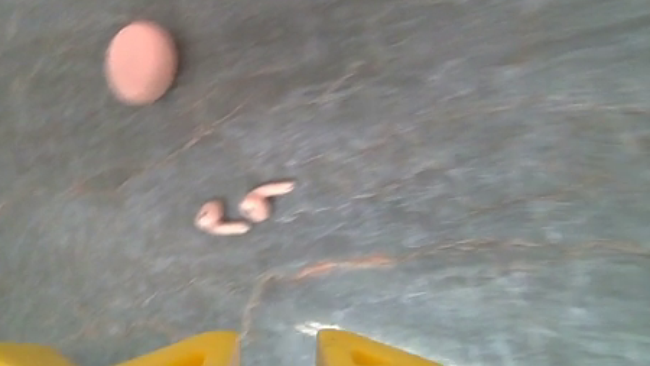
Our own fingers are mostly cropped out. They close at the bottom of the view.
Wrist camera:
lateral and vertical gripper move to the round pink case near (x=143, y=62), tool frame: 7.9 centimeters left, then 3.3 centimeters down.
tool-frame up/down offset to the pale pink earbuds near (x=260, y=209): 9.5 centimeters down.
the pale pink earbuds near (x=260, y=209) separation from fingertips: 21.4 centimeters.
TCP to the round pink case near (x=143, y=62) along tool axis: 25.4 centimeters.
